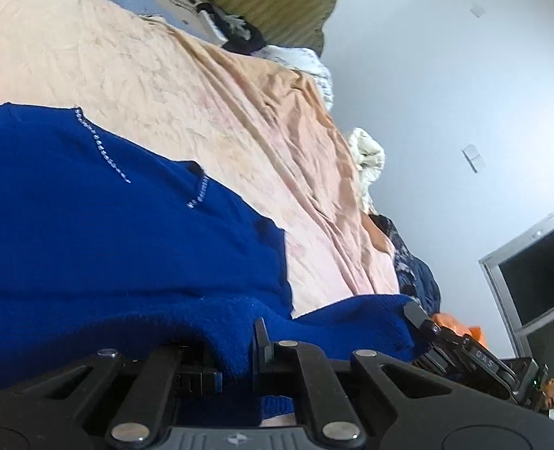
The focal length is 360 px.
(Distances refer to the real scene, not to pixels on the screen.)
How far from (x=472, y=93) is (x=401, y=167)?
75.3cm

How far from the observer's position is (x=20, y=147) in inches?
9.88

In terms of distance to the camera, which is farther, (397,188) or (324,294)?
(397,188)

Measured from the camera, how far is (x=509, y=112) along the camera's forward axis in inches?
77.41

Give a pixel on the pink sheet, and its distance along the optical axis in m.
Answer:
(49,41), 0.365 m

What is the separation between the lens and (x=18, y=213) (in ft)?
0.75

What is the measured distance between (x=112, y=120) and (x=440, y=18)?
2.63m

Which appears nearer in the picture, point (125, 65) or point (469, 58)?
point (125, 65)

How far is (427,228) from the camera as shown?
222.4cm

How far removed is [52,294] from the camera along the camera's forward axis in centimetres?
22.6

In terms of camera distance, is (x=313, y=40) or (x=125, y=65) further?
(x=313, y=40)

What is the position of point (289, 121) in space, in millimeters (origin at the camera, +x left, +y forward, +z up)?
(-37, 942, 279)

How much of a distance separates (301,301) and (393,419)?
1.639 feet

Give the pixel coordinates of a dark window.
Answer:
(553,277)

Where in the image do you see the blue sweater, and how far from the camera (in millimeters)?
[58, 229], 260 millimeters

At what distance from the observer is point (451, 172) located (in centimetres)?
215.9

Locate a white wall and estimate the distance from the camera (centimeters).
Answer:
(457,89), 211.6 centimeters

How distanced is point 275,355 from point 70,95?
15.93 inches

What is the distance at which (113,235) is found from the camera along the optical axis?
0.31m

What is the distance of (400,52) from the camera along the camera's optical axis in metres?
2.26

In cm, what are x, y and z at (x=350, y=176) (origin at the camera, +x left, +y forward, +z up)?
(-21.1, 100.8, 13.9)
